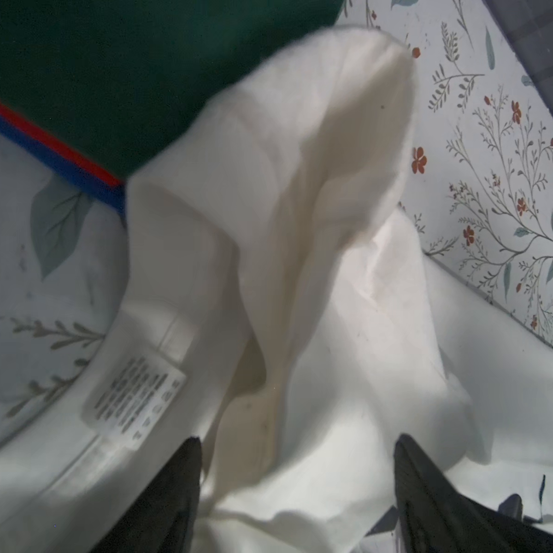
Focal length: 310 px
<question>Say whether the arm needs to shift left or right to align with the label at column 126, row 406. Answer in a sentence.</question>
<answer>The label at column 126, row 406 is positioned to the gripper's left.</answer>
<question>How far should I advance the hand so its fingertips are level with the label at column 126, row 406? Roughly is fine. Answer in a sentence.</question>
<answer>Only counting the approach direction, the label at column 126, row 406 is forward of the fingertip plane by 2cm.</answer>
